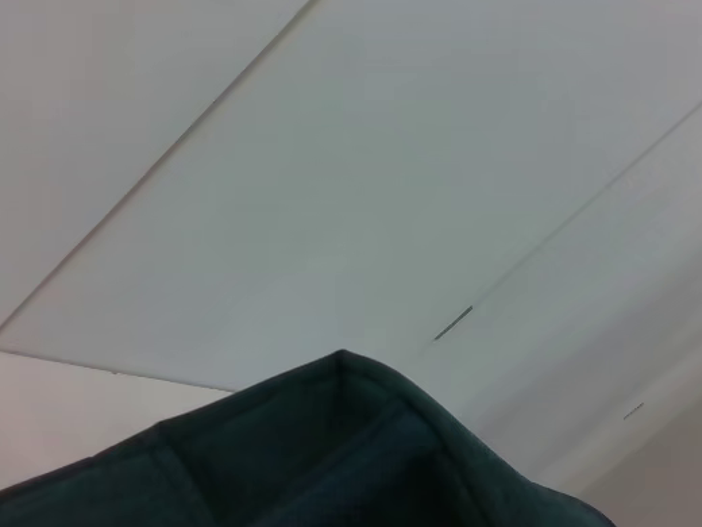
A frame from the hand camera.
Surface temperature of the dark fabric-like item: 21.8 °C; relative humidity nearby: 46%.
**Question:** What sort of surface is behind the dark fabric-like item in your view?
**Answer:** A plain, pale panelled surface

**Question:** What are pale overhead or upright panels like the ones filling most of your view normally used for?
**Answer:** Covering a wall or ceiling

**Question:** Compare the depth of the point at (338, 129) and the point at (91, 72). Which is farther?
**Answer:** the point at (338, 129)

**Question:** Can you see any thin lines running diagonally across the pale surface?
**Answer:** Yes, there are

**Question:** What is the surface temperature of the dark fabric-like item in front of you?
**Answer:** 21.8 °C

